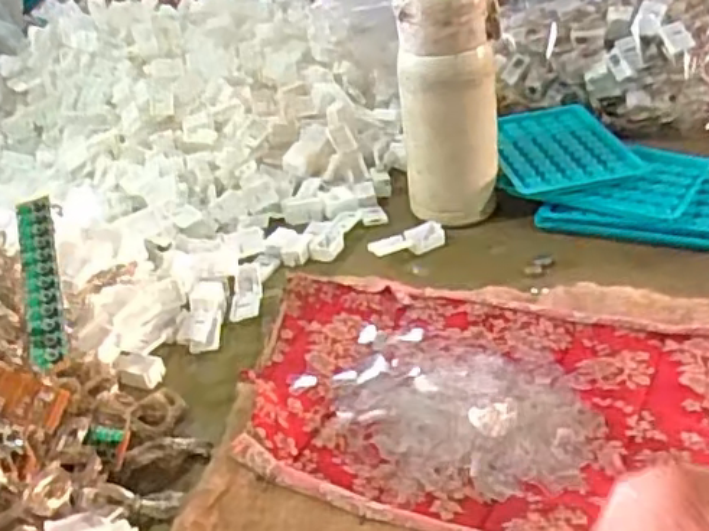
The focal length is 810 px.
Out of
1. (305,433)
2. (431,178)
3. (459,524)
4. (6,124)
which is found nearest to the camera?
(459,524)

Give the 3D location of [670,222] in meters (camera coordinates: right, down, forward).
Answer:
(0.209, -0.028, 0.546)

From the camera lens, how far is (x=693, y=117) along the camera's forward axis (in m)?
0.66

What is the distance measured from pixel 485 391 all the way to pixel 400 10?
0.26 metres

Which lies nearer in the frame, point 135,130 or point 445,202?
point 445,202

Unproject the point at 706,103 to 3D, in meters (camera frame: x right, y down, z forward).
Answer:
(0.277, -0.128, 0.652)

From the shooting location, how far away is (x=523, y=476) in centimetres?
39.9

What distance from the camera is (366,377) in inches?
18.66

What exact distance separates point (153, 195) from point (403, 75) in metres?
0.21

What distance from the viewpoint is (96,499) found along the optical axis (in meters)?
0.41

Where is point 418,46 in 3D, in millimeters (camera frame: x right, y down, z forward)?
(42, -145, 540)

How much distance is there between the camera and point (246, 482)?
40.9 cm

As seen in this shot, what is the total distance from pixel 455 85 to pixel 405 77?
35mm

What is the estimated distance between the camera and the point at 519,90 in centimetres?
69.7

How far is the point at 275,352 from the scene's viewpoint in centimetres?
50.4

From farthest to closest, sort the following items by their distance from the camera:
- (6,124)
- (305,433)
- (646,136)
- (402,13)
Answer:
(6,124) > (646,136) > (402,13) > (305,433)

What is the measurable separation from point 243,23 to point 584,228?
0.38 metres

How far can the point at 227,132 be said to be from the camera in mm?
686

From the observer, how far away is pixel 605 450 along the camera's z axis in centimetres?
40.8

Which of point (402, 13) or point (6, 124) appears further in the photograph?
point (6, 124)

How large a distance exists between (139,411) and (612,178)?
35.9cm

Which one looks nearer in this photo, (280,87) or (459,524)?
(459,524)

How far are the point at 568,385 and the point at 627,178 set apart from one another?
0.657 feet
